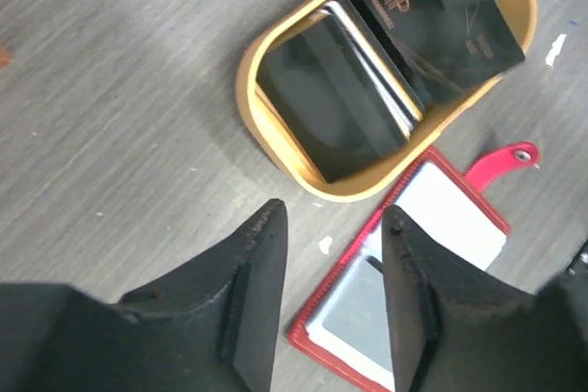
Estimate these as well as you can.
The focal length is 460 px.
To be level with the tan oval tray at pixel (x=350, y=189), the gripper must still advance 6.5 centimeters.
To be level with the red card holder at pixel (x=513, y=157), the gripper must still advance 12.1 centimeters.
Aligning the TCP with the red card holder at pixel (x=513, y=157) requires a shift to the right.
